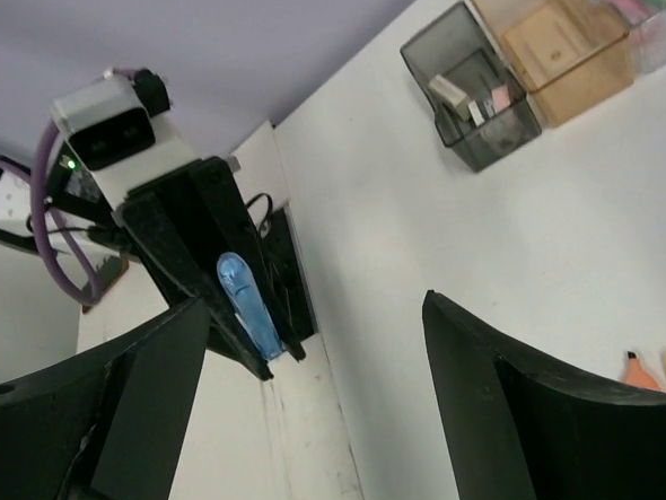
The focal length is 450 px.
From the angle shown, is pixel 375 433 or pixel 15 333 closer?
pixel 375 433

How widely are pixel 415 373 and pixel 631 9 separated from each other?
14.88 inches

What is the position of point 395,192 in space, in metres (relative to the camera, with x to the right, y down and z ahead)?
(0.071, -0.066, 0.509)

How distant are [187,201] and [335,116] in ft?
1.351

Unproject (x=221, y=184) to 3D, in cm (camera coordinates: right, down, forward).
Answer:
(-6.4, -3.8, 25.8)

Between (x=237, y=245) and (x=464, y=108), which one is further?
(x=464, y=108)

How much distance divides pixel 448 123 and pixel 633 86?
0.161m

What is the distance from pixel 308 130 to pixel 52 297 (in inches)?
31.31

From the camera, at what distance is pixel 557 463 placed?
0.064m

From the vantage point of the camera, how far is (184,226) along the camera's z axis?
25.1 centimetres

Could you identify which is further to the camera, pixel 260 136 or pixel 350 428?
pixel 260 136

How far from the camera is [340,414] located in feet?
1.501

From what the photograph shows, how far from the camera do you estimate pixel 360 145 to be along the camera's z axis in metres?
0.572

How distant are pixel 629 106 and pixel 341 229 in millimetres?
310

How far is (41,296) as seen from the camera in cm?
103.2

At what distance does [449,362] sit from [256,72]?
633 mm

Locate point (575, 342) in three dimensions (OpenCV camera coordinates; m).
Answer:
(0.188, 0.072, 0.345)

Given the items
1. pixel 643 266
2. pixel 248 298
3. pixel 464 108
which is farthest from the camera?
pixel 464 108

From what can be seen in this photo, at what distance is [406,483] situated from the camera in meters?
0.391

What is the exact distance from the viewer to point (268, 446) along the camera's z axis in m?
0.505

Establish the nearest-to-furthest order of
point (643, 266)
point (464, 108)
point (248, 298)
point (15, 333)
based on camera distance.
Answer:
point (248, 298) → point (643, 266) → point (464, 108) → point (15, 333)

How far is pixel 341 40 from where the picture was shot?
2.121 feet

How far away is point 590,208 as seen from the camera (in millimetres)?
369
